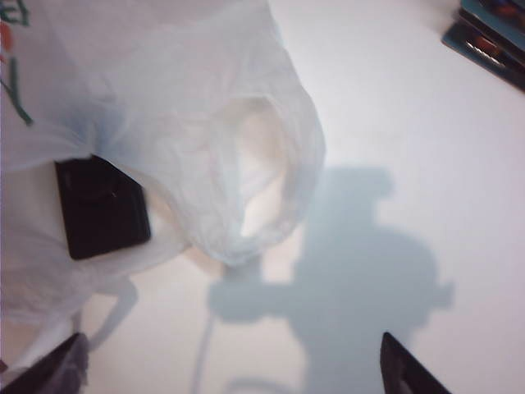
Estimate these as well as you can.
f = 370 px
wrist cam up-down from the gripper axis to the bag at pixel [162, 63]: Up: 0.5 inches
sideways alignment to the bag at pixel [162, 63]: Left: 3.3 inches
axial distance tip to the bag at pixel [162, 63]: 10.2 inches
